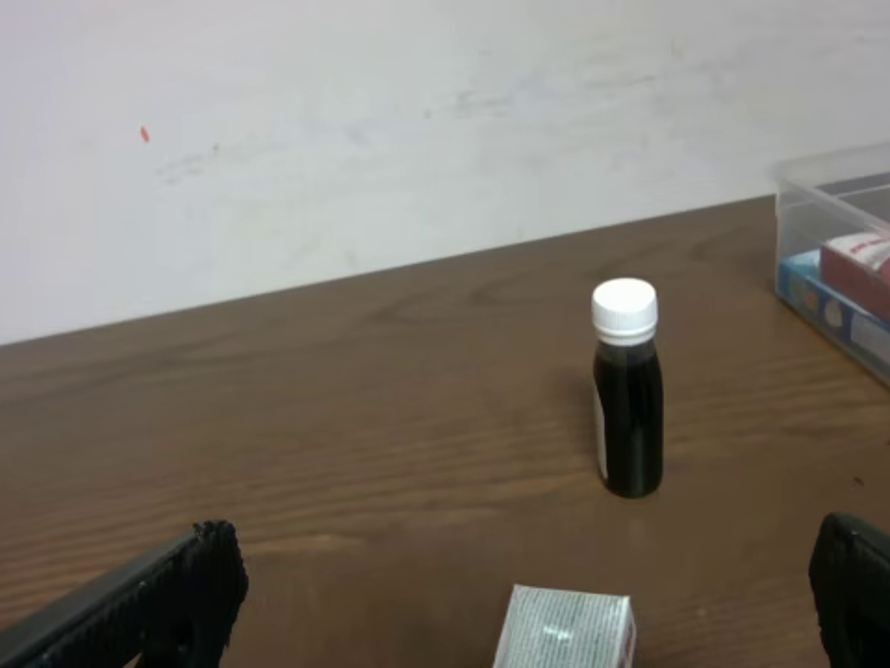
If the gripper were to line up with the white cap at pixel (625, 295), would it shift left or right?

Right.

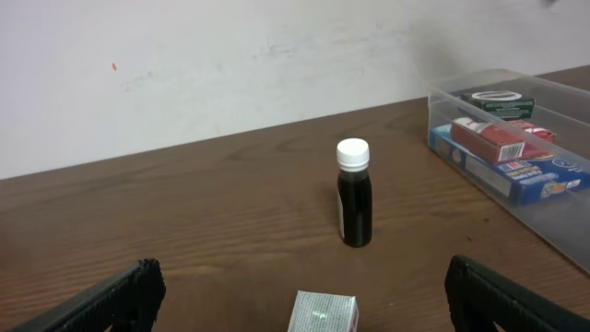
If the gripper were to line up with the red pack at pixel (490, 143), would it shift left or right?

Right.

